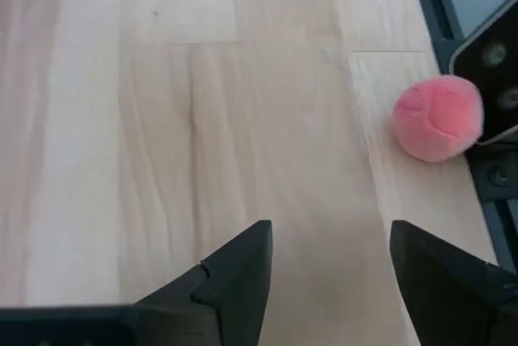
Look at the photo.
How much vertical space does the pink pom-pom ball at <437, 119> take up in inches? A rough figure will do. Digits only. 1
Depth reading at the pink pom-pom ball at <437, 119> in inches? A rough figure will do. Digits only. 5
